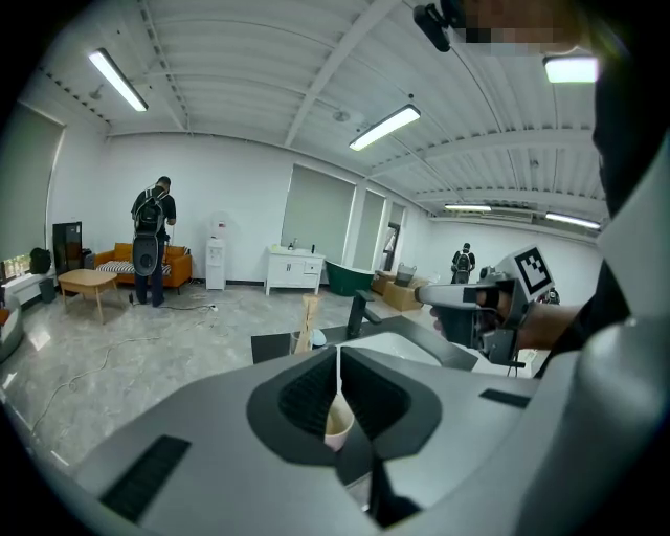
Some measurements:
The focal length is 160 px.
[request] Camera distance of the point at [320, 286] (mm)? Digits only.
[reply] 3545
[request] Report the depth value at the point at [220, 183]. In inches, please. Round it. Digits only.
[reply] 86
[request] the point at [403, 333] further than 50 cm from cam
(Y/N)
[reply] Y
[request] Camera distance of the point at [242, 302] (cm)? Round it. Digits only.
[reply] 215
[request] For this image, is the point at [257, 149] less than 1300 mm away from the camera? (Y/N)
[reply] N
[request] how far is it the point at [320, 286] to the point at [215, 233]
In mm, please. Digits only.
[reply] 2334
